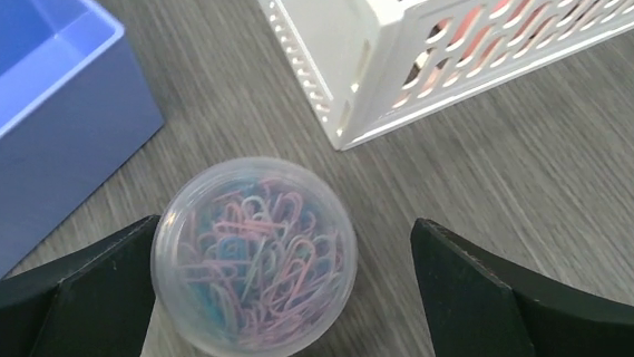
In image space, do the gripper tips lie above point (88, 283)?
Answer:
yes
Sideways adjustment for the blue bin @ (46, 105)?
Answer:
69 mm to the left
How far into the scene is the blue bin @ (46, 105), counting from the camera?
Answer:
125 mm
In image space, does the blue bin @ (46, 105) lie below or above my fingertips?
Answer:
above
